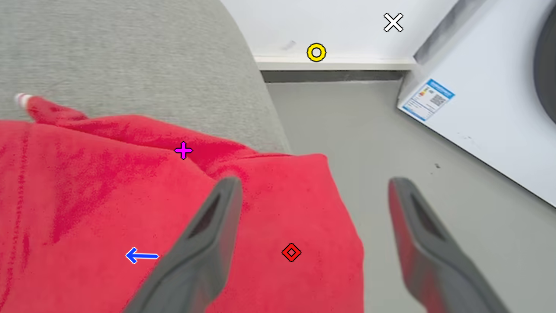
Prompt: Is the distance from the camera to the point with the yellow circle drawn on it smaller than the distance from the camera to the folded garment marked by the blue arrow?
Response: No.

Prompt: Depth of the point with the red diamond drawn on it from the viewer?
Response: Around 21.1 cm.

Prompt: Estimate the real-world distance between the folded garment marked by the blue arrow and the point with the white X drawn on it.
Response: Around 78.0 cm.

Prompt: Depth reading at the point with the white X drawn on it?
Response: Around 80.6 cm.

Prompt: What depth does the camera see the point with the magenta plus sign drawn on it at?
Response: Around 24.0 cm.

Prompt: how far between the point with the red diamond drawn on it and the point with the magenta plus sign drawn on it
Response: Around 9.3 cm.

